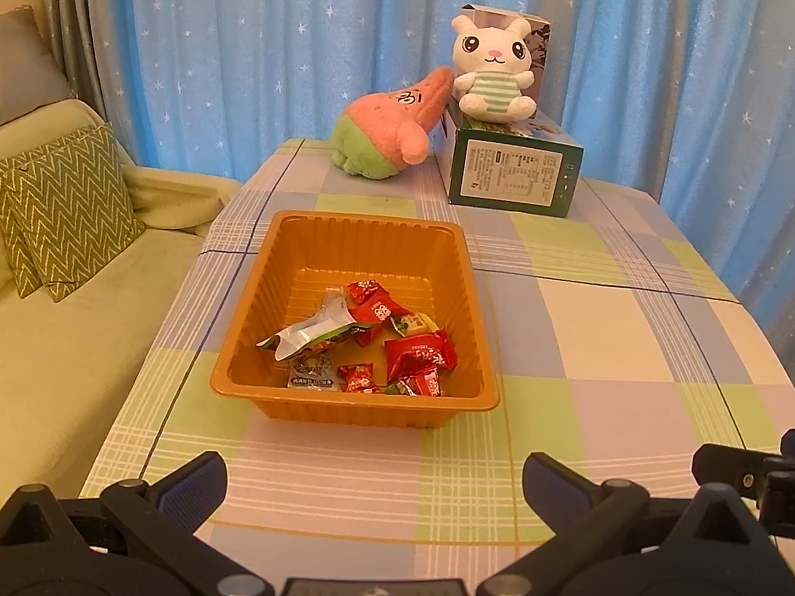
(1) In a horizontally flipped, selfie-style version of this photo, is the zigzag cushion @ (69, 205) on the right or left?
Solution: right
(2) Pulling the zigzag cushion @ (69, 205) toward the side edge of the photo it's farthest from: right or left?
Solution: right
